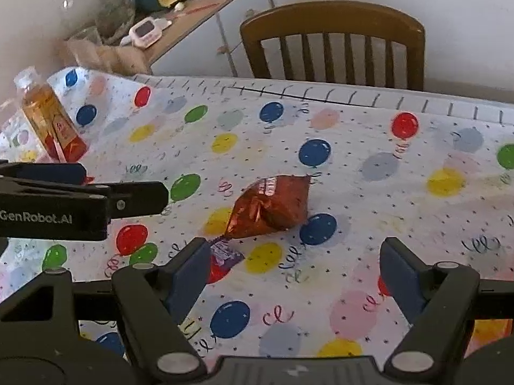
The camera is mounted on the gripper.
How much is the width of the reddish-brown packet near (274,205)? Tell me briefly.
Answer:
Just about 5.9 cm.
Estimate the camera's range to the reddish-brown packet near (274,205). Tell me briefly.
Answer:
Its depth is about 41.1 cm.
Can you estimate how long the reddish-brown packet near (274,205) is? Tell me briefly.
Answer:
I'd guess 8.2 cm.
